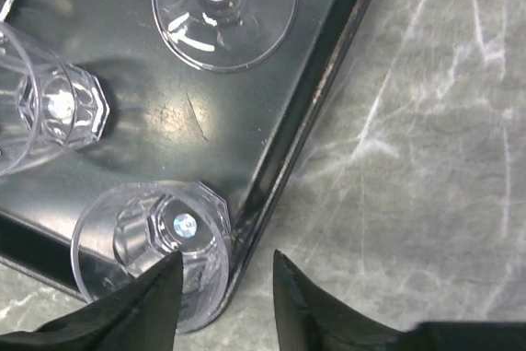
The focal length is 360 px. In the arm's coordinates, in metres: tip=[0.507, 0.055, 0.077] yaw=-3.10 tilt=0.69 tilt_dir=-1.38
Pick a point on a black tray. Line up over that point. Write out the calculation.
Black tray: pixel (228, 131)
Going straight down, the gripper lands at: (241, 233)
Error right in the picture ≈ -0.008 m
Error up in the picture ≈ 0.055 m
Picture right, in the arm's axes = (cos(yaw), sin(yaw)) = (cos(-3.10), sin(-3.10)) = (-0.999, -0.042)
Picture up, in the arm's axes = (-sin(yaw), cos(yaw)) = (0.042, -0.999)
Move = error right × picture right + error up × picture up = -0.008 × (-0.999, -0.042) + 0.055 × (0.042, -0.999) = (0.010, -0.055) m
Goal = tip + move = (0.507, 0.055) + (0.010, -0.055) = (0.517, 0.000) m
Length of the move = √(0.010² + (-0.055)²) = 0.056 m
Lined up to begin with (within 0.02 m)? 0.056 ≥ 0.02, so no
